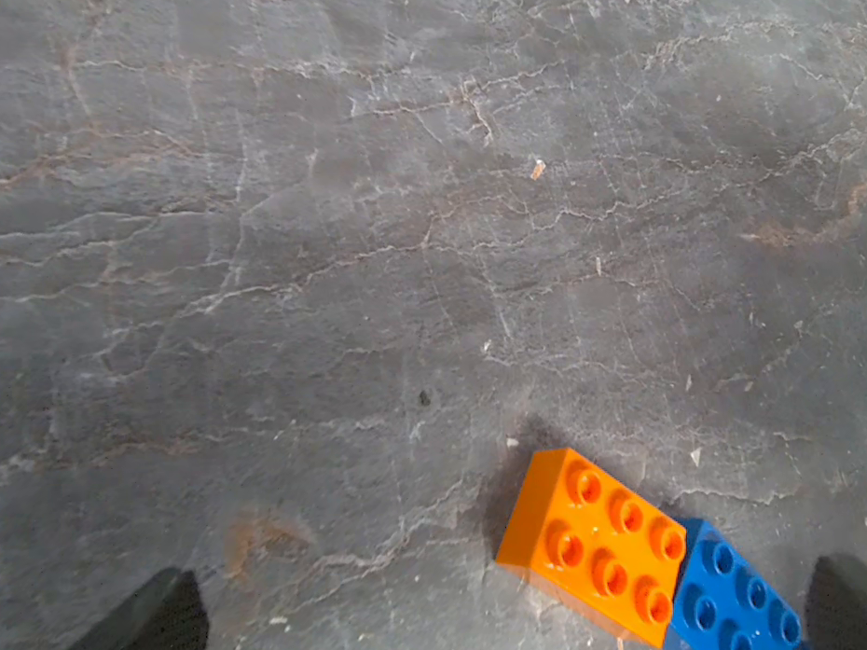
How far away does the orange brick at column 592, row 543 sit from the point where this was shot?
roughly 17.1cm

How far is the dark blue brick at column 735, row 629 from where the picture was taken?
roughly 18.7cm

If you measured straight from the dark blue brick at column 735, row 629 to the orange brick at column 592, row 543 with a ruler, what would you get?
roughly 5.7cm

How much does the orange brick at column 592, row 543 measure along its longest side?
roughly 5.2cm

